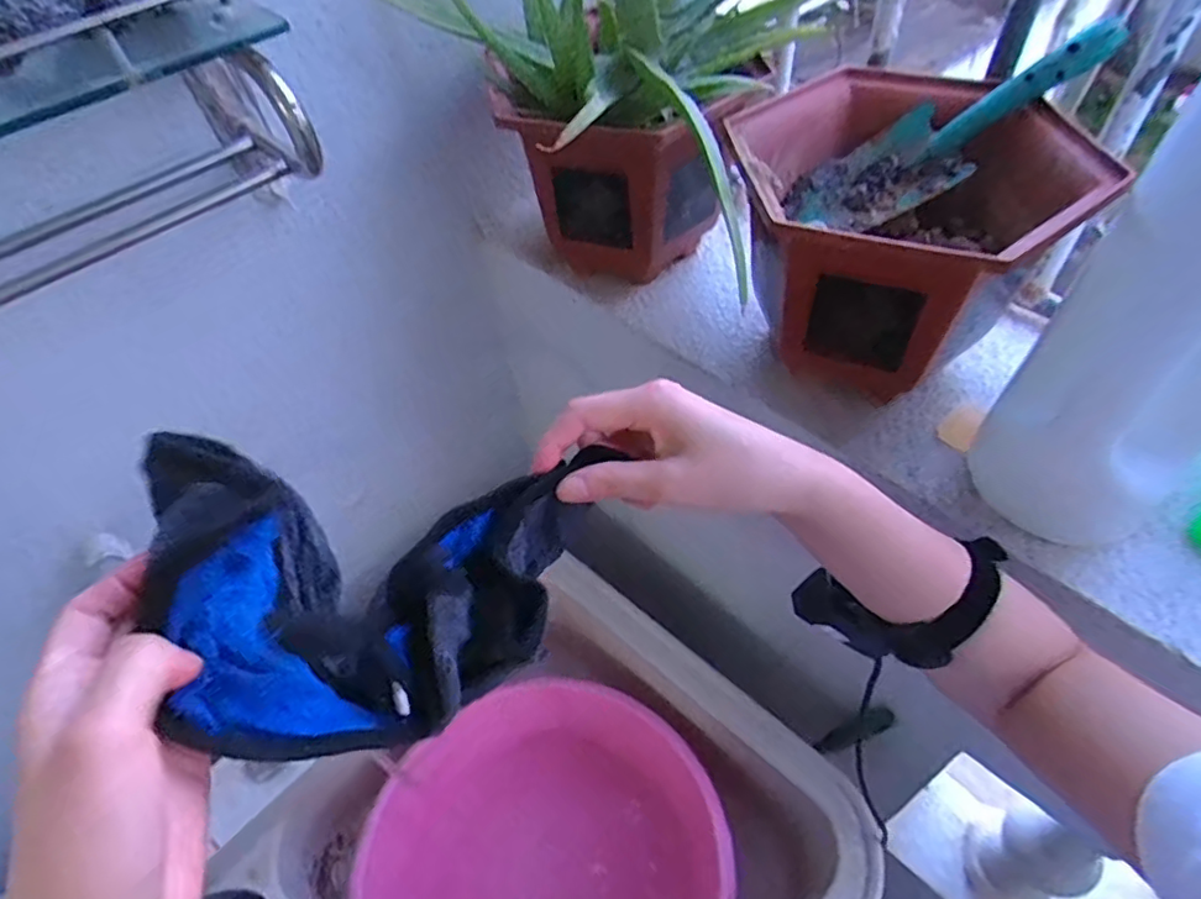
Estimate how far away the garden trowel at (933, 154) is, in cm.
51.8
